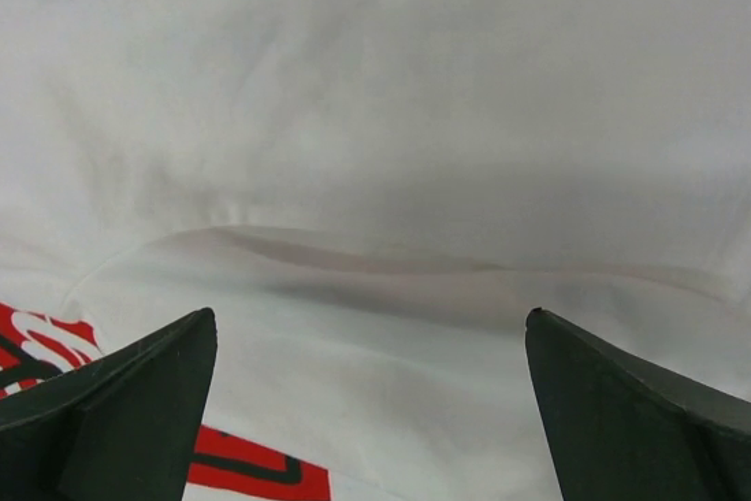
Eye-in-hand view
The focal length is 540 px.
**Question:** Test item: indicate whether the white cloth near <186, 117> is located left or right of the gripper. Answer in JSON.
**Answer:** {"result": "left"}

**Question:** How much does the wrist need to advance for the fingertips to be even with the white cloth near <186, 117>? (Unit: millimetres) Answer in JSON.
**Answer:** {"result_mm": 66}

